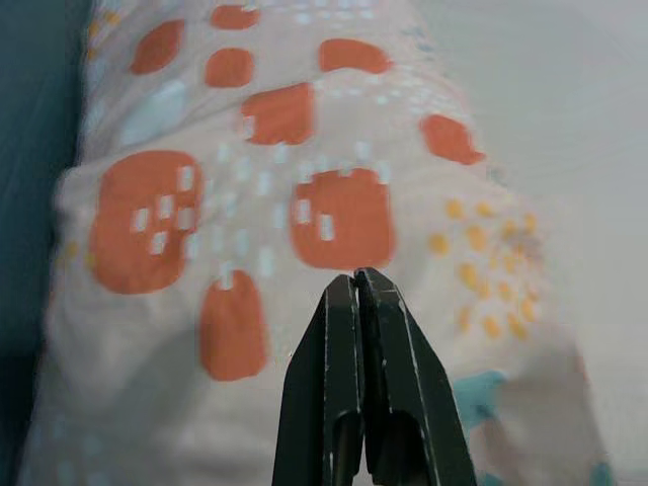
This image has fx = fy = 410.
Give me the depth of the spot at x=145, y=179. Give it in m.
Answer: 0.254 m
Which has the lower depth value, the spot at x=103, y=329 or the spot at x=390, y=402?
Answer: the spot at x=390, y=402
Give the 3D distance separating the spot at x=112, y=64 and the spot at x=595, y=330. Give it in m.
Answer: 0.462 m
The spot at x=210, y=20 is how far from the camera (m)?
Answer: 0.341 m
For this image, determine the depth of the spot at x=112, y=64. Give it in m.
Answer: 0.343 m
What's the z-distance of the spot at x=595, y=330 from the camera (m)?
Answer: 0.354 m
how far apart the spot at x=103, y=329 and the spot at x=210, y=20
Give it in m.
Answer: 0.258 m
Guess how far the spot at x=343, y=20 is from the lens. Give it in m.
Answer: 0.363 m
